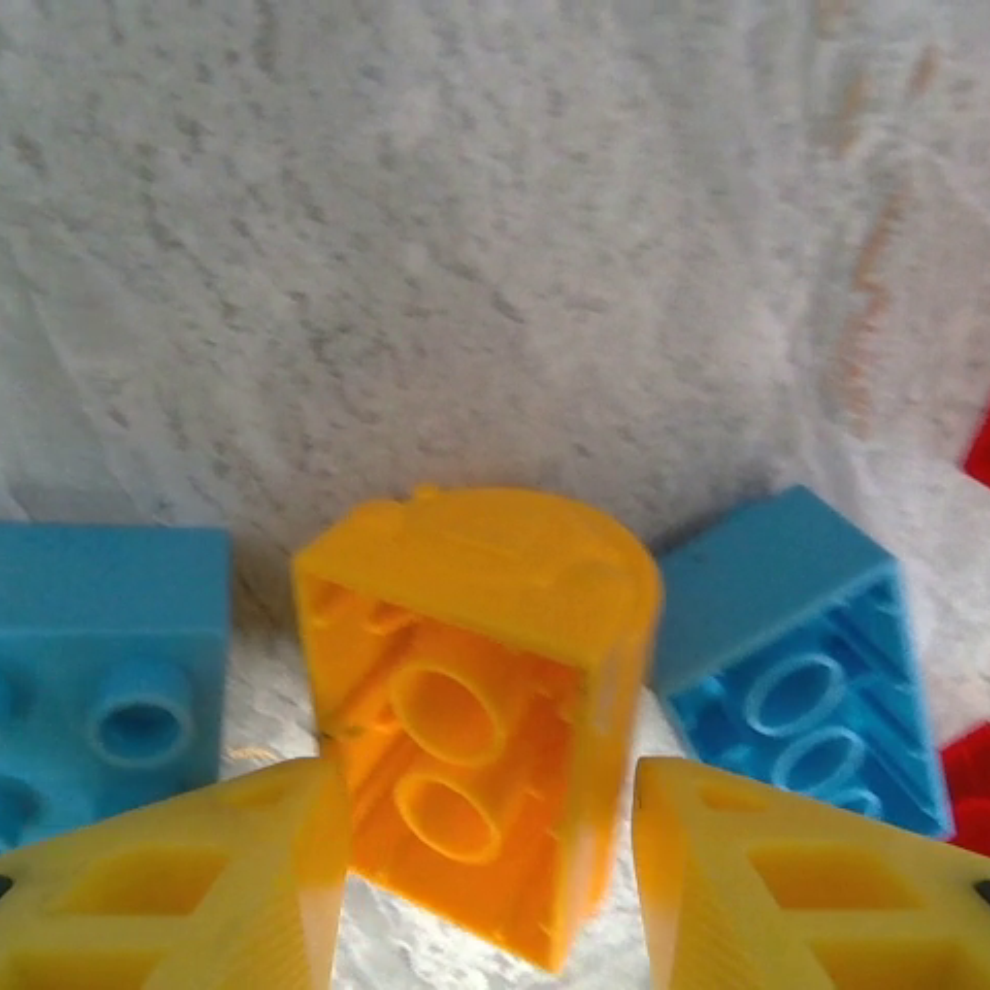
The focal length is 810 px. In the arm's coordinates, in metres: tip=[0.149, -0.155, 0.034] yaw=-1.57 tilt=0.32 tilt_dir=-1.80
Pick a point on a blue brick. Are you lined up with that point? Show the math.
Blue brick: pixel (40, 665)
Spot straight below the gripper: (489, 800)
Offset right in the image ≈ -0.042 m
Offset up in the image ≈ 0.026 m
Image right, in the arm's axes = (cos(yaw), sin(yaw)) = (cos(-1.57), sin(-1.57)) = (0.001, -1.000)
Image up, in the arm's axes = (-sin(yaw), cos(yaw)) = (1.000, 0.001)
Move = offset right · image right + offset up · image up = -0.042 · (0.001, -1.000) + 0.026 · (1.000, 0.001) = (0.026, 0.042) m
Goal = tip + move = (0.149, -0.155) + (0.026, 0.042) = (0.175, -0.113) m
Distance to move = √(0.026² + 0.042²) = 0.049 m
Lined up (within 0.02 m)? 0.049 ≥ 0.02, so no
